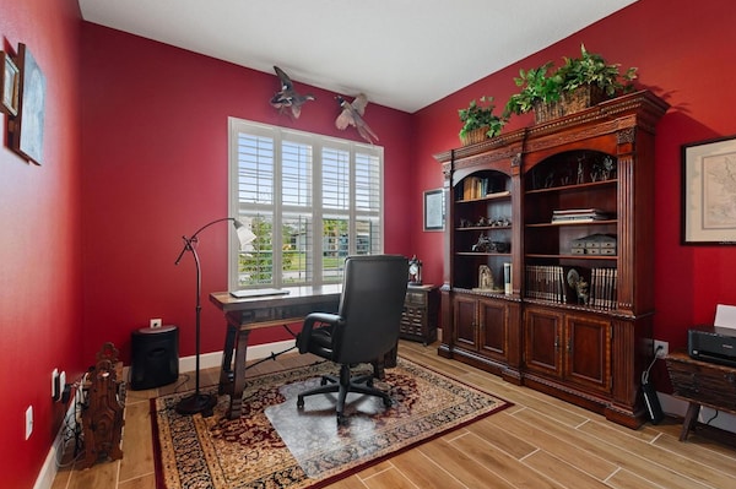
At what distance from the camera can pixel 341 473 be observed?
1870 mm

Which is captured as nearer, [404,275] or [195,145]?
[404,275]

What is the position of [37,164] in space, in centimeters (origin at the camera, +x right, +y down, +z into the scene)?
(-160, -39, 171)

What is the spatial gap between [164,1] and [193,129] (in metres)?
1.04

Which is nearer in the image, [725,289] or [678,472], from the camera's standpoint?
[678,472]

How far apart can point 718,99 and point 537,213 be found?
4.49ft

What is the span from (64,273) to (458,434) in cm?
274

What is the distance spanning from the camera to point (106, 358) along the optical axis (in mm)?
2077

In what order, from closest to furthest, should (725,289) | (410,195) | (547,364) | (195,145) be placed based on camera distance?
(725,289)
(547,364)
(195,145)
(410,195)

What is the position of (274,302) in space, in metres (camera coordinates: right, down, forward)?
(-0.66, 0.40, 2.50)

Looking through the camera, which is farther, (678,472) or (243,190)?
(243,190)

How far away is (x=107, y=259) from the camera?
3.02 metres

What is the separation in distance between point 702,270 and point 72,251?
4.42 m

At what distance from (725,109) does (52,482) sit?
4.46 metres

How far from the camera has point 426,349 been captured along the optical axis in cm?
403

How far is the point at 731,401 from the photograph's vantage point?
1986 millimetres

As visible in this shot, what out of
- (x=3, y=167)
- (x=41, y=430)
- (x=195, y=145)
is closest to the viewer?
(x=3, y=167)

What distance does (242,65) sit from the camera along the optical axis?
3632 millimetres

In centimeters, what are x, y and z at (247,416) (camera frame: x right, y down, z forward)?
(-84, 120, 248)

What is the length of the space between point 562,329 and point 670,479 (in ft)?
3.56

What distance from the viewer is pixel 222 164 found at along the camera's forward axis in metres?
3.54

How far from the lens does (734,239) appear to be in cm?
223

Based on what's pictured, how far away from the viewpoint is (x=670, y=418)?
96.2 inches
